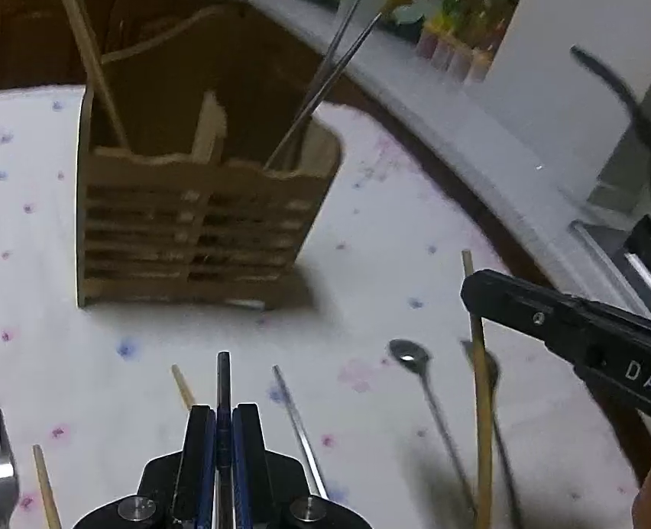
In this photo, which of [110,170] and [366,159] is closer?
[110,170]

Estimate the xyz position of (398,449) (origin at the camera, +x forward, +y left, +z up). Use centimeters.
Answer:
(29.5, -5.3, -12.0)

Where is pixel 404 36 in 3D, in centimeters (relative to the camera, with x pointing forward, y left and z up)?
(123.5, -25.5, 64.9)

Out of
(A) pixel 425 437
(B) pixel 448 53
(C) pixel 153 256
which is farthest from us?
(B) pixel 448 53

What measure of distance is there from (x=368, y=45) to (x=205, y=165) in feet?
2.894

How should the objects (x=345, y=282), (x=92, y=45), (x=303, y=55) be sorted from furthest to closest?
1. (x=303, y=55)
2. (x=345, y=282)
3. (x=92, y=45)

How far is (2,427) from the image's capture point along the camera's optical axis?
0.195 metres

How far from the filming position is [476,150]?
2.182 ft

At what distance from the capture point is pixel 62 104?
1.421 feet

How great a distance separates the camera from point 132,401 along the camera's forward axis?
24.3 centimetres

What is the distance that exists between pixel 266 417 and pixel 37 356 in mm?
144

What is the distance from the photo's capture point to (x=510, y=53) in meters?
0.876

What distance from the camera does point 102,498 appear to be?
0.195 metres

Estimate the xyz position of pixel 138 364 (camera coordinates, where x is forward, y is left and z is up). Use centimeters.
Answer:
(26.3, 11.1, -6.0)

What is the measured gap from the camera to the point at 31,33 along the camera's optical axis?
36.20 inches

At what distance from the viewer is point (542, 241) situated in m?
0.526

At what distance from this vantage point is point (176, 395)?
0.259 metres

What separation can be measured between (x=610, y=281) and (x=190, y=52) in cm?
55.0

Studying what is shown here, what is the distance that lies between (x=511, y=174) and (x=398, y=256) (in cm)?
31.9

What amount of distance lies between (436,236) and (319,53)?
556 millimetres

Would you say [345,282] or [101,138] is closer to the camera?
[101,138]

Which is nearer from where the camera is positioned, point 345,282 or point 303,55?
point 345,282

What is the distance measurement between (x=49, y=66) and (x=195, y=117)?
3.429 ft
